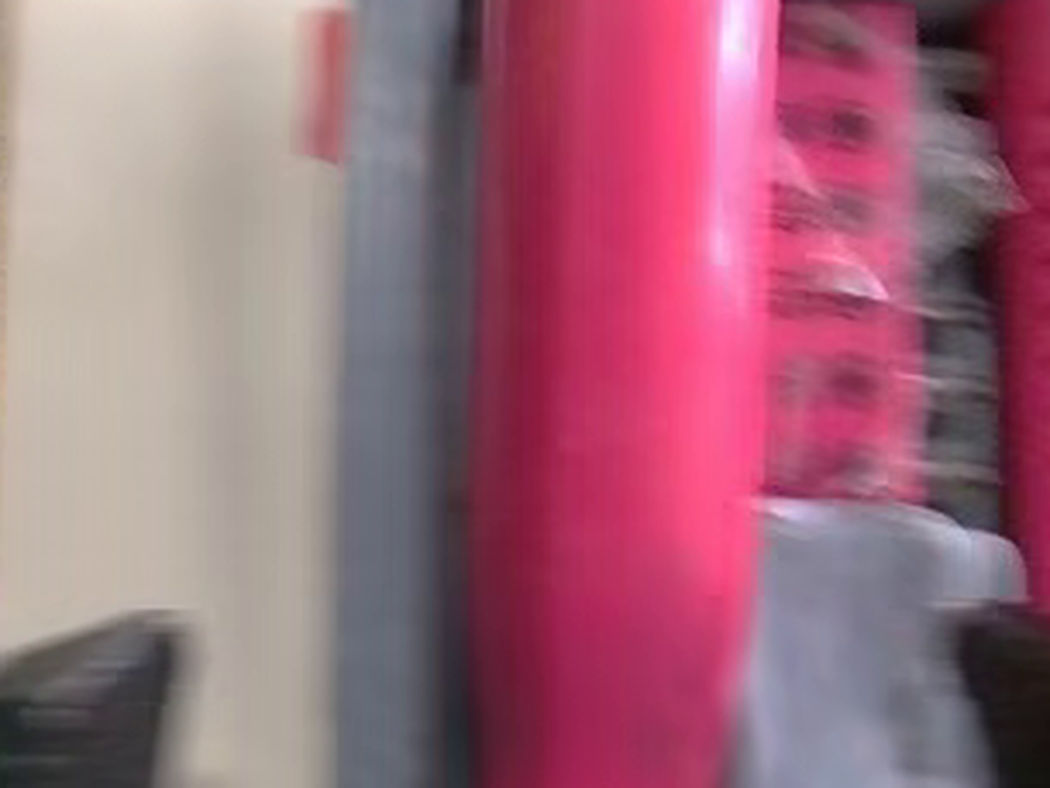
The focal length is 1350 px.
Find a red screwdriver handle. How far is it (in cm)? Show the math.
Location: (614, 404)
Opposite edges: (472, 427), (761, 437)
Span in the image = sqrt((761 - 472)**2 + (437 - 427)**2) = 289 px
Physical span ~ 2.3 cm
Distance from the camera = focal length * physical span / span in the image = 1350 * 2.3 / 289 = 10.7 cm
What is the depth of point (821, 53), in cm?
12.2
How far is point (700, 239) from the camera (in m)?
0.105
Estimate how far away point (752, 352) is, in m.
0.109
